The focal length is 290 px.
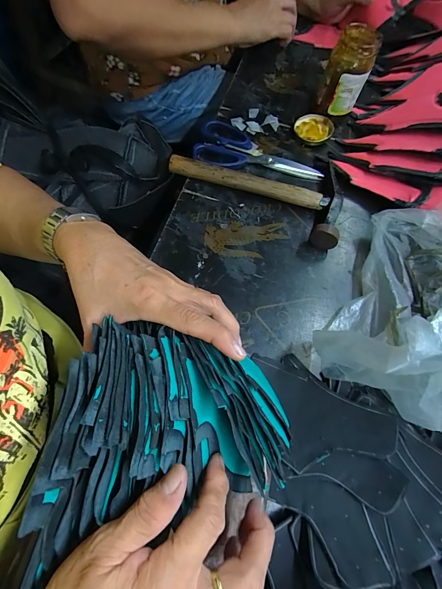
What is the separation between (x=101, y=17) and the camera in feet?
1.223

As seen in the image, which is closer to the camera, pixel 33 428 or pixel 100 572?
pixel 100 572

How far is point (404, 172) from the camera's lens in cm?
38.1

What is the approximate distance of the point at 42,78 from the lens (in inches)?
54.30

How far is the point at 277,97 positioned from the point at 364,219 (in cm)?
26.0

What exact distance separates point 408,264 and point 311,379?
18.9 centimetres

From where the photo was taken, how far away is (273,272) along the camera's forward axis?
1.182 feet

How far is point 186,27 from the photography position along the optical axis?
0.429 m

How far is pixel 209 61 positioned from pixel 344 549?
2.643 ft

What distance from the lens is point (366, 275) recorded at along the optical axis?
0.354 m

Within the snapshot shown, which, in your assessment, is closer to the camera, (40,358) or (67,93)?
(40,358)

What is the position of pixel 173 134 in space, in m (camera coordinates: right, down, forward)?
(-0.109, -0.367, 0.669)

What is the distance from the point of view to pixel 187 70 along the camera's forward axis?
58.1 cm

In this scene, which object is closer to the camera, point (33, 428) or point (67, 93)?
point (33, 428)

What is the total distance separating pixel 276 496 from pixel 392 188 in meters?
0.388

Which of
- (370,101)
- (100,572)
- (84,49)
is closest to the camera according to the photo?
(100,572)

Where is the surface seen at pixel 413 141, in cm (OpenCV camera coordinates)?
(24.9, -19.7, 37.6)

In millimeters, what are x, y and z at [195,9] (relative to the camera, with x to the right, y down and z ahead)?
(-38, -425, 435)

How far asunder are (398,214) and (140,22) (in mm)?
417

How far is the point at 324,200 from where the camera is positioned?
38.0 centimetres

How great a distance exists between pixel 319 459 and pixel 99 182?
1.583 ft

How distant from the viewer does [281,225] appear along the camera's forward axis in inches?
15.21

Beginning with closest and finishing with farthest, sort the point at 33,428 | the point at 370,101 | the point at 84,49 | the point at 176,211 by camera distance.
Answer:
the point at 33,428 → the point at 176,211 → the point at 370,101 → the point at 84,49
